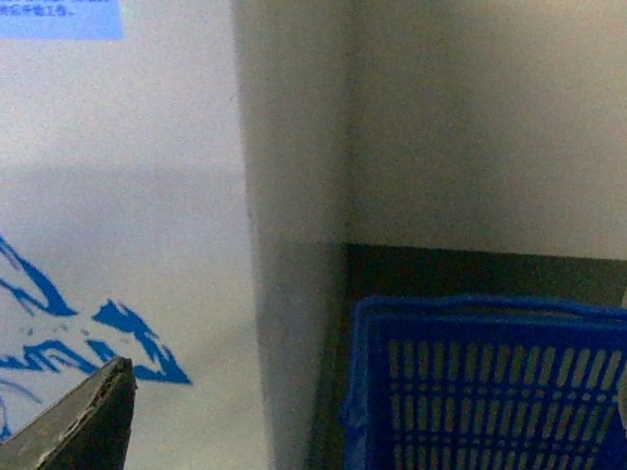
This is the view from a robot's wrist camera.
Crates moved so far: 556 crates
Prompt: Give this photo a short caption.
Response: Blue crate beside a white panel

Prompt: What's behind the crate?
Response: A plain pale wall with a dark strip below

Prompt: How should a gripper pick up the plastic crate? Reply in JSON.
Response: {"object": "blue crate", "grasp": "top rim", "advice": "Grip the rim firmly, keep the crate level and avoid hitting the white panel beside it."}

Prompt: How far does point (218, 210) lie from the point of view of this shot (cm)? Roughly is fine. Number only.
Response: 26

Prompt: How far away does the blue crate at (502, 391) sit from the point where this was shot (cm)? Roughly is fine. Number only.
Response: 64

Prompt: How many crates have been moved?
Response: 556 crates

